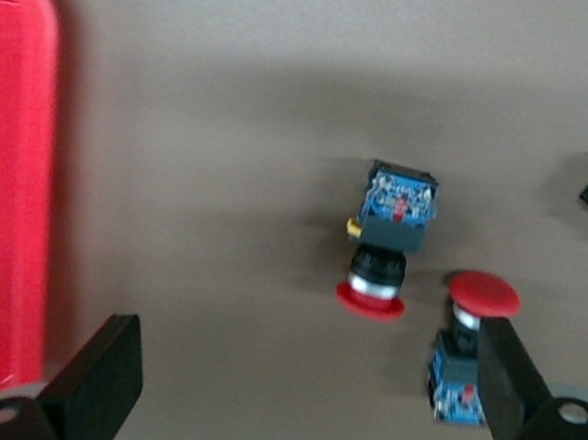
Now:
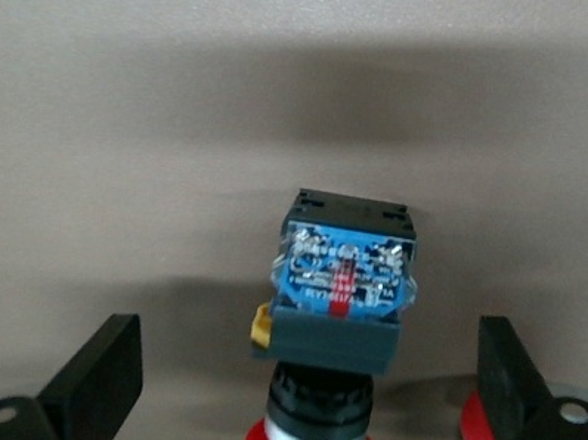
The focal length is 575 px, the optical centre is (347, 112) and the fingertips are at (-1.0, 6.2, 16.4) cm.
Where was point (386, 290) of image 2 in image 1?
[421, 210]
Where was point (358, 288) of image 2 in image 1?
[408, 208]
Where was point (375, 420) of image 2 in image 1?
[404, 285]
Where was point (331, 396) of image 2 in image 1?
[388, 262]
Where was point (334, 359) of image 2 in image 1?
[392, 243]
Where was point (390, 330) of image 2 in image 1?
[421, 230]
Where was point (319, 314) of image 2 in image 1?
[387, 220]
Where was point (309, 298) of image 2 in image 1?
[383, 212]
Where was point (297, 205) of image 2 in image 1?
[377, 166]
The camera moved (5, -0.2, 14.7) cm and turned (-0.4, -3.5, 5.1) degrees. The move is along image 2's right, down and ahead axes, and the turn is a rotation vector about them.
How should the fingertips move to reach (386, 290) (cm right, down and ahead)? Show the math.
Match in image 1: (421, 210)
Lens distortion: small
Without the rotation = (421, 210) rotated by (0.4, 3.5, -5.1) degrees = (465, 198)
Shift in y = 198 - 290 = -92 px
Pixels from centre = 198 - 112 = 86 px
Depth = (focal length * move down - pixels from centre * move ahead) / shift = (575 * (-0.2) - 86 * 14.7) / (-92) = (-115 - 1264.2) / (-92) = -1379.2 / (-92) = 15.0 cm
Right of the camera = (x - centre x) * depth / focal length = (386 - 347) * 15.0 / 575 = 1.0 cm
Down from the camera = (y - centre y) * depth / focal length = (290 - 112) * 15.0 / 575 = 4.6 cm
Offset = (right, down, depth) - fingertips = (1.0, 4.6, 15.0) - (-1.0, 6.2, 16.4) = (2.0, -1.6, -1.4) cm
Would closing now pinch that exact spot? maybe
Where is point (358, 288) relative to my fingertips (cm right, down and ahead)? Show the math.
Match in image 1: (408, 208)
Lens distortion: small
Without the rotation = (408, 208) rotated by (0.4, 3.5, -5.1) degrees = (452, 197)
Shift in x = 452 - 358 = 94 px
Pixels from centre = 452 - 347 = 105 px
Depth = (focal length * move right - pixels from centre * move ahead) / shift = (575 * 5 - 105 * 14.7) / 94 = (2875 - 1543.5) / 94 = 1331.5 / 94 = 14.2 cm
Right of the camera = (x - centre x) * depth / focal length = (358 - 347) * 14.2 / 575 = 0.3 cm
Down from the camera = (y - centre y) * depth / focal length = (288 - 112) * 14.2 / 575 = 4.3 cm
Offset = (right, down, depth) - fingertips = (0.3, 4.3, 14.2) - (-1.0, 6.2, 16.4) = (1.3, -1.9, -2.2) cm
Would closing now pinch that exact spot? no
